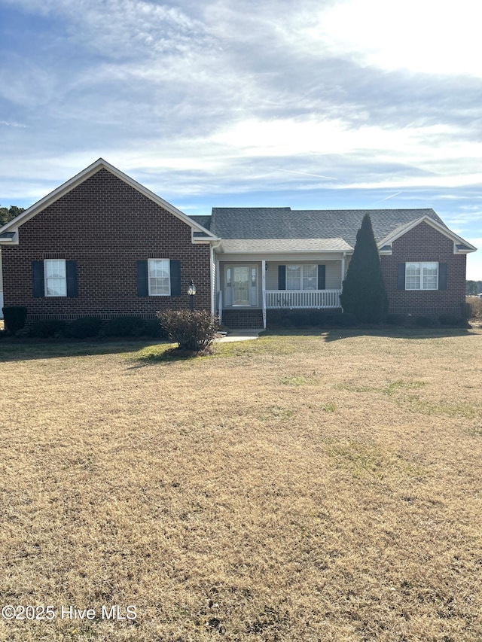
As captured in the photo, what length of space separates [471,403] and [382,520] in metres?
4.14

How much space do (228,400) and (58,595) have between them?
4.40 meters

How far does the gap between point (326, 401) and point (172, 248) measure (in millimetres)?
10407

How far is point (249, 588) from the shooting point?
114 inches

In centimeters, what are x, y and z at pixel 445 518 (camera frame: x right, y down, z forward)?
(172, 167, 366)

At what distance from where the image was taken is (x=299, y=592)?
9.36ft

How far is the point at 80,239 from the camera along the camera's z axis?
51.6 feet

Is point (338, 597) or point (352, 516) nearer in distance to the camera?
point (338, 597)

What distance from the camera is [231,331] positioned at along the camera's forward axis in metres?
17.5

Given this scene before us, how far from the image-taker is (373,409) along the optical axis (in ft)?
21.7

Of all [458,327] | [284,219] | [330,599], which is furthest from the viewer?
[284,219]

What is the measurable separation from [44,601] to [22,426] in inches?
140

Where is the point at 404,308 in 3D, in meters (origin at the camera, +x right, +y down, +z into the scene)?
(7.46, -0.59, 19.92)

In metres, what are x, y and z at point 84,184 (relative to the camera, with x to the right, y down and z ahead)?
(-5.57, -4.86, 15.52)

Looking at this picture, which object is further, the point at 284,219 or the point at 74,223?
the point at 284,219

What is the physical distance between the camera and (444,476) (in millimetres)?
4414

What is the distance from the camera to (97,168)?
1541cm

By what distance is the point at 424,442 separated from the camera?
17.3ft

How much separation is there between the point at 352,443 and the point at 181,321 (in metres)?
7.00

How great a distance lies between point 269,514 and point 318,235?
65.7ft

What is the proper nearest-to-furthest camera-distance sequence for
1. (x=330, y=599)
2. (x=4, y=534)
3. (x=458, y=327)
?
(x=330, y=599) < (x=4, y=534) < (x=458, y=327)

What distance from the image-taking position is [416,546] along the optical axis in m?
3.31

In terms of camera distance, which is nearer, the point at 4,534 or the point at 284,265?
the point at 4,534
